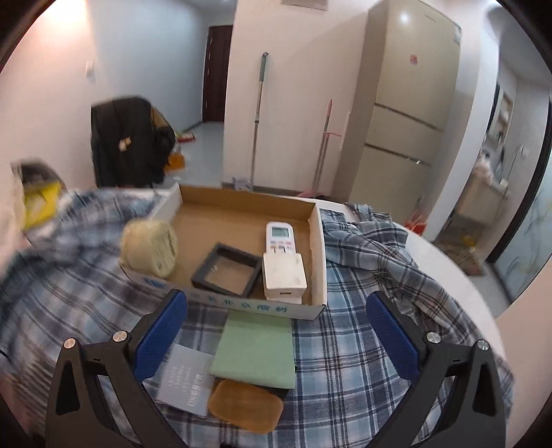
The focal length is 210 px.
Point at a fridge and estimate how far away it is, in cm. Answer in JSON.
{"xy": [393, 162], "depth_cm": 107.6}
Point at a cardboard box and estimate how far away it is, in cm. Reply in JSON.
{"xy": [206, 216], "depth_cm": 33.3}
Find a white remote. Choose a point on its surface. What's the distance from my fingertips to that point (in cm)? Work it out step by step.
Where the fingertips would meet: pixel (277, 288), depth ≈ 12.9 cm
White remote: pixel (280, 241), depth ≈ 29.3 cm
Ahead = object depth − fingertip depth = 29.3 − 12.9 = 16.4 cm
Right of the fingertips ≈ 0.6 cm
Down from the fingertips ≈ -2.1 cm
Total distance = √(ahead² + right² + down²) = √(16.4² + 0.6² + (-2.1)²) = 16.5 cm
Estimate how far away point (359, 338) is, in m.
0.210
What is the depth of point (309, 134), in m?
1.467
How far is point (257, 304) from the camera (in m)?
0.206
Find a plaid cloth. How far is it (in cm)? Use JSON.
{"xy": [351, 401], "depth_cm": 15.1}
